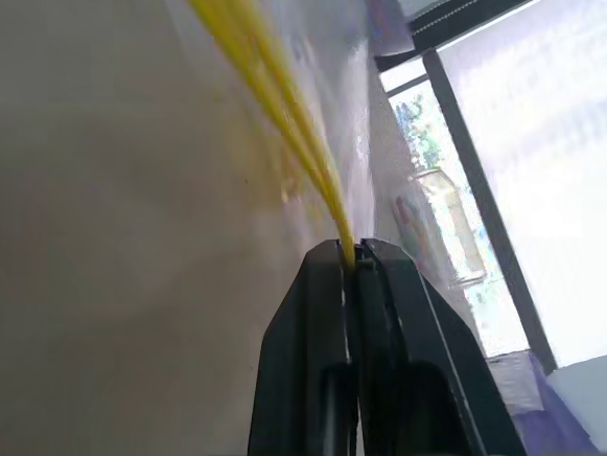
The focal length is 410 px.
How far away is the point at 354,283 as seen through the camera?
0.075 m

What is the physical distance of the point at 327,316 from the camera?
0.066 metres

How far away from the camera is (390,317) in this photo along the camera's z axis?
67 millimetres

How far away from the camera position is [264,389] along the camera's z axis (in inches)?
2.42

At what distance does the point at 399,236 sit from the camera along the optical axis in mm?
351

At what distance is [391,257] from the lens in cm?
7.8

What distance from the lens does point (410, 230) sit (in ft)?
1.170

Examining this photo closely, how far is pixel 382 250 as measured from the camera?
0.080 metres
